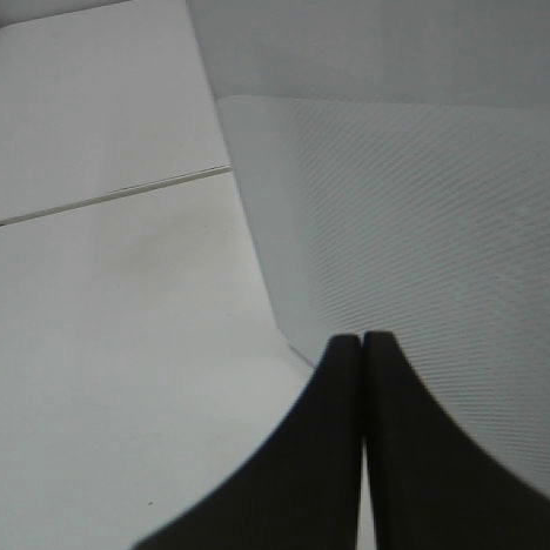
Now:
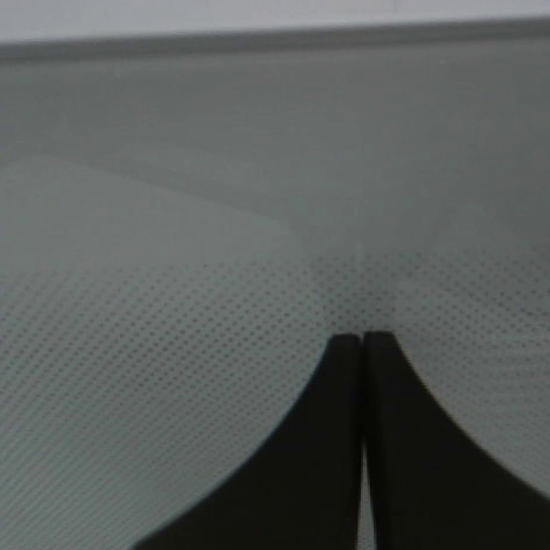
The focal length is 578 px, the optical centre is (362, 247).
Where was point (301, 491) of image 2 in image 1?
on the gripper
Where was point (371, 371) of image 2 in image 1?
on the gripper
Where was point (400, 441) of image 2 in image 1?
on the gripper
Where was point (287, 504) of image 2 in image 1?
on the gripper
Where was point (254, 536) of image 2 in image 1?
on the gripper
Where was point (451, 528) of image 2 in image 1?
on the gripper
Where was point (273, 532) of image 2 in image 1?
on the gripper
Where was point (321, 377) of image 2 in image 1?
on the gripper
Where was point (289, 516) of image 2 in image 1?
on the gripper
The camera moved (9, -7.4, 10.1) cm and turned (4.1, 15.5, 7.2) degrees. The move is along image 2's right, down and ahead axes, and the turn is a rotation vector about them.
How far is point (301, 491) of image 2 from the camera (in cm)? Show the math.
Match in image 1: it moves with the camera, so can't triangulate
Depth by eye ≈ 6.7 cm
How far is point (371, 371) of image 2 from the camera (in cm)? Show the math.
Match in image 1: it moves with the camera, so can't triangulate
Depth by eye ≈ 10.0 cm
